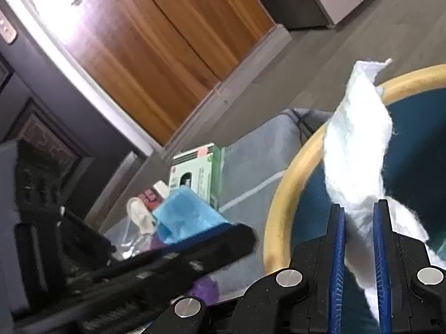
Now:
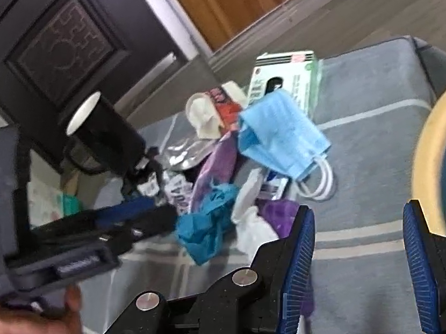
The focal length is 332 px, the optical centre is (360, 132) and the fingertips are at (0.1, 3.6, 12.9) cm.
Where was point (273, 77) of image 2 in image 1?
[185, 173]
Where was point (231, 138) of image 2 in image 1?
[157, 232]
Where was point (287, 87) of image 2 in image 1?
[194, 180]
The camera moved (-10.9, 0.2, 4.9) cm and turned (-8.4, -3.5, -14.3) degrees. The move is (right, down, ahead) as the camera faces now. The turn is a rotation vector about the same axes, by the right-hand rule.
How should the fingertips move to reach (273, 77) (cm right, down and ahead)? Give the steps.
In image 1: (185, 173)
Lens distortion: too large to triangulate
Depth by eye ≈ 35.6 cm
Right of the camera ≈ -9.7 cm
Down from the camera ≈ -6.2 cm
From the fingertips = (right, down, depth) - fingertips = (-9.7, -6.2, 35.6) - (0.1, 3.6, 12.9) = (-9.8, -9.8, 22.7) cm
Between the fingers? no
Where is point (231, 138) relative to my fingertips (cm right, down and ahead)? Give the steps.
In image 1: (157, 232)
Lens distortion: too large to triangulate
Depth by eye ≈ 31.2 cm
Right of the camera ≈ -12.9 cm
Down from the camera ≈ 0.6 cm
From the fingertips = (right, down, depth) - fingertips = (-12.9, 0.6, 31.2) - (0.1, 3.6, 12.9) = (-13.0, -3.0, 18.3) cm
Between the fingers? no
